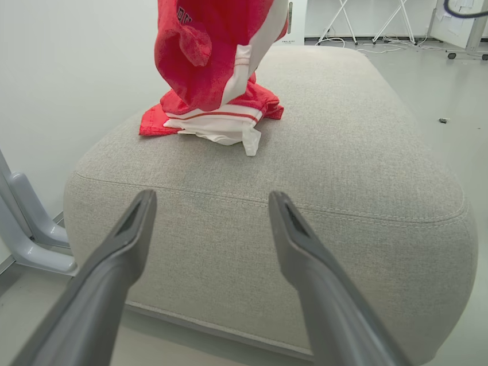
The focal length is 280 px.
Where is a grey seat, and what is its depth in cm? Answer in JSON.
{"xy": [296, 176], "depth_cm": 31.9}
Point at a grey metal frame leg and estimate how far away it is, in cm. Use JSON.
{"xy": [14, 228], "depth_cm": 58.3}
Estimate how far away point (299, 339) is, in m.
0.355
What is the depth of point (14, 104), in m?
0.566
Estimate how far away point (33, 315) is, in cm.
55.9
